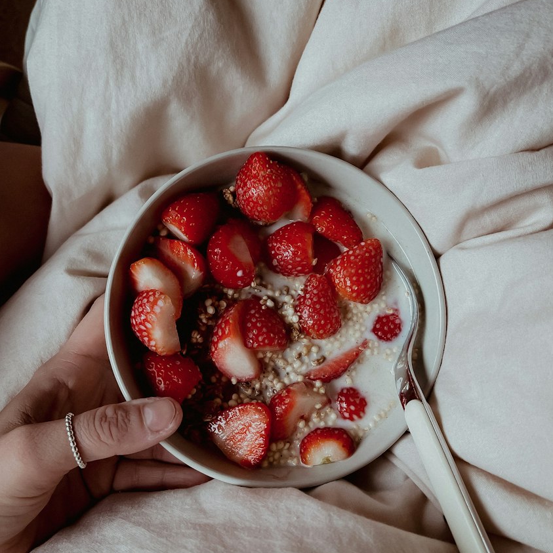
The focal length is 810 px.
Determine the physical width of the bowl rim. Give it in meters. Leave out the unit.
0.140
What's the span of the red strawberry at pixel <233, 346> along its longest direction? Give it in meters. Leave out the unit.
0.030
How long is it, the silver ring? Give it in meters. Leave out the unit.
0.021
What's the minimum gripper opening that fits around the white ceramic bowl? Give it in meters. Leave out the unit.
0.140
